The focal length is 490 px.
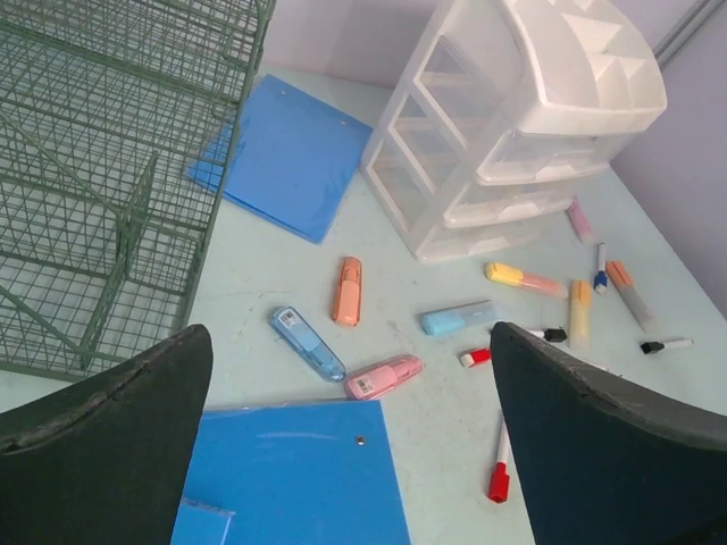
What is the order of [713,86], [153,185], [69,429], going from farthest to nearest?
[713,86]
[153,185]
[69,429]

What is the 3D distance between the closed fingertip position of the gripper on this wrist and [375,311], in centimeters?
35.9

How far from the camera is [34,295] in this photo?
0.379m

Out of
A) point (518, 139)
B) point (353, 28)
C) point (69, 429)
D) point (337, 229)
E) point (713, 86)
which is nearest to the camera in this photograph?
point (69, 429)

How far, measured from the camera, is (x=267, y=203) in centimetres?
53.0

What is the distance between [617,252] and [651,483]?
2.562 feet

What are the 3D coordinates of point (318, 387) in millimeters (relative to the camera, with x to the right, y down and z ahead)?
(-40, 102, 431)

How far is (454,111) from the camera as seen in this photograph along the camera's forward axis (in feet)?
1.614

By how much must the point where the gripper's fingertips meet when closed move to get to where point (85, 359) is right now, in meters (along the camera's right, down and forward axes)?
(-0.200, 0.046, 0.204)

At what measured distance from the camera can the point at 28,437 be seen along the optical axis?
6.6 cm

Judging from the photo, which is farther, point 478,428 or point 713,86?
point 713,86

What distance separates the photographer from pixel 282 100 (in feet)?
2.101

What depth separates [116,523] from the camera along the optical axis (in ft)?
0.292

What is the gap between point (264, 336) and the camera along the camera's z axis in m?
0.440

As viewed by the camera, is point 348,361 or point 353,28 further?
point 353,28

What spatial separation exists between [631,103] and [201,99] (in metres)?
0.484

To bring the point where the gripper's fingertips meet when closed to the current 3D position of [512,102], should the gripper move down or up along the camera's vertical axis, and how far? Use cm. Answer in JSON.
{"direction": "up", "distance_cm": 16.9}

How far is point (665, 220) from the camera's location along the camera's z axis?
35.59 inches

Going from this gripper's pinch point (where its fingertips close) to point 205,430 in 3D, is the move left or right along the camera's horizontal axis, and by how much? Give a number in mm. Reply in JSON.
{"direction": "left", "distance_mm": 115}

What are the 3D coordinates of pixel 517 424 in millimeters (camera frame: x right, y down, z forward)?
(39, 39, 125)

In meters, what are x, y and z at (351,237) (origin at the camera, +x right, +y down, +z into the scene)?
(-0.014, -0.040, 0.557)

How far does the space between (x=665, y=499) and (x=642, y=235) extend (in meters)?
0.879

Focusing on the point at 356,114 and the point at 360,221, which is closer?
the point at 360,221

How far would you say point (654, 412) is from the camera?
0.078 metres

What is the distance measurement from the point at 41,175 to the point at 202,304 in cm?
19.4

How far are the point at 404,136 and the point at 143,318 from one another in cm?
33.8

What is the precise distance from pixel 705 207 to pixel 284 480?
0.849 metres
